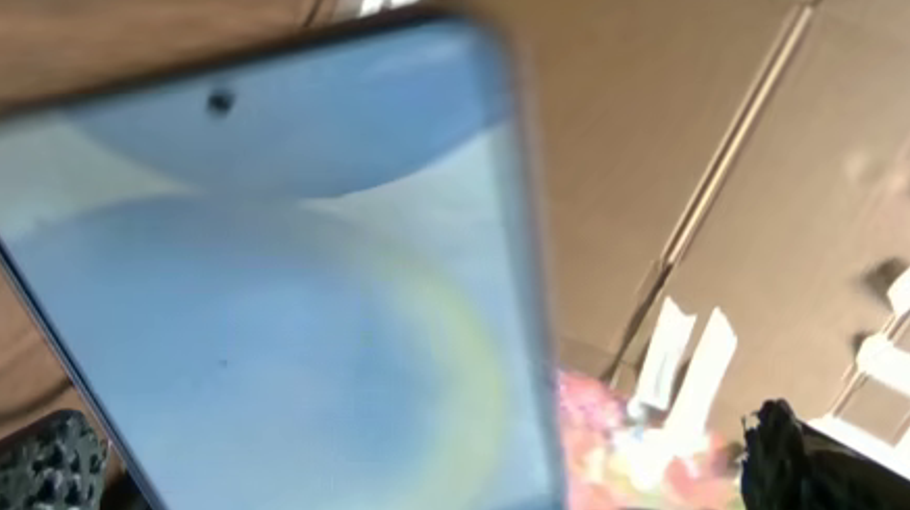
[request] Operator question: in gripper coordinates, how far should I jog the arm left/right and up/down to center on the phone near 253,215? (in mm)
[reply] The alignment correction needed for the phone near 253,215 in the gripper frame is 24 mm left and 28 mm up.
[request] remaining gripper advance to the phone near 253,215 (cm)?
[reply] About 1.5 cm, forward only.
